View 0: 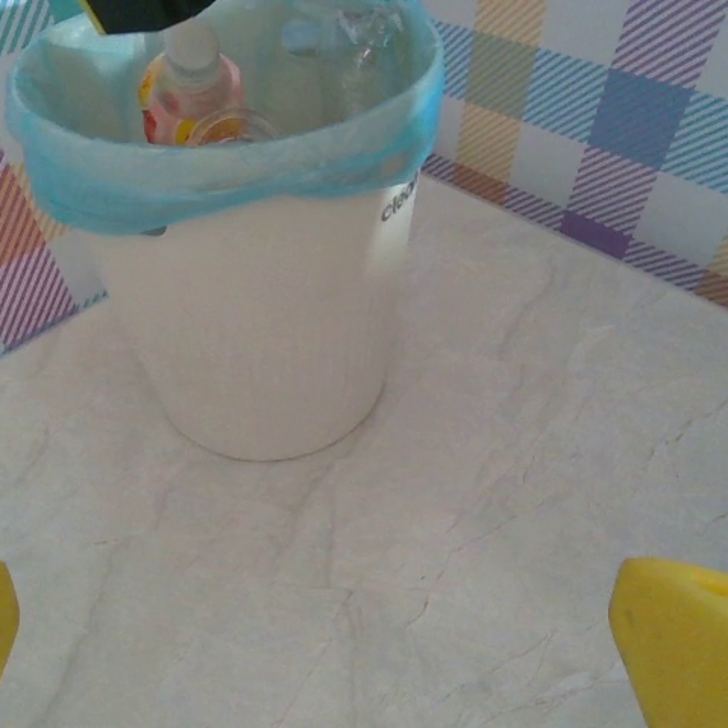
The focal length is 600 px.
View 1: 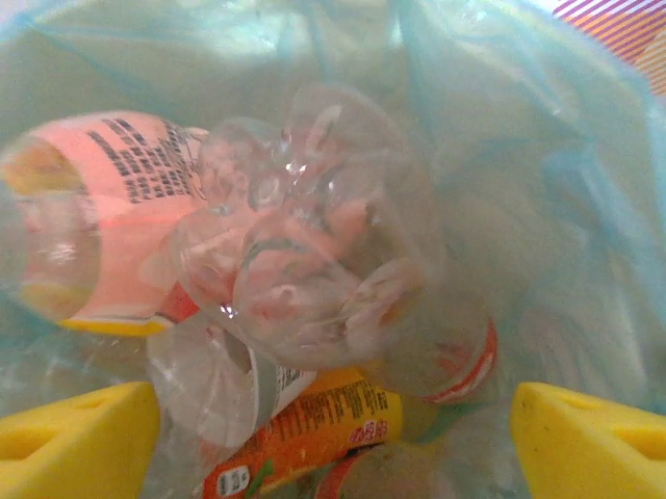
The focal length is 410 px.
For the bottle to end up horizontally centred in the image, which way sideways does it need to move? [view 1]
right
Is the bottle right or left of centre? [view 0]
left
